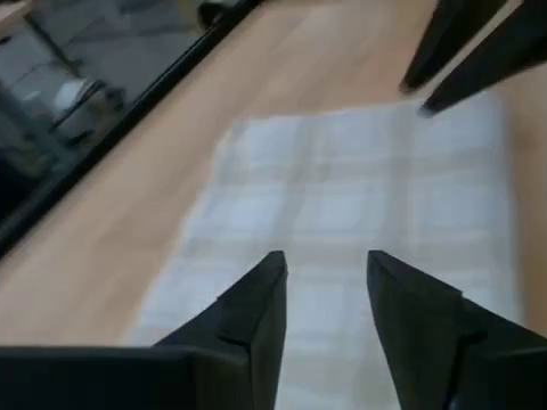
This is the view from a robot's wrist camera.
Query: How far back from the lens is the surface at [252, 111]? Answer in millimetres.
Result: Approximately 411 mm.
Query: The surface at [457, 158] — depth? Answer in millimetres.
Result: Looks like 260 mm.
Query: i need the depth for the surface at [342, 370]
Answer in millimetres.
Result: I'd say 199 mm.
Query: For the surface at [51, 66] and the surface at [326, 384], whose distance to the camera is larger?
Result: The surface at [51, 66] is more distant.
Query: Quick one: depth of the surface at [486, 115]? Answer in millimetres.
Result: About 275 mm.
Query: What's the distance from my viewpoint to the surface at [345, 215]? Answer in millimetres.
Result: Somewhere near 266 mm.
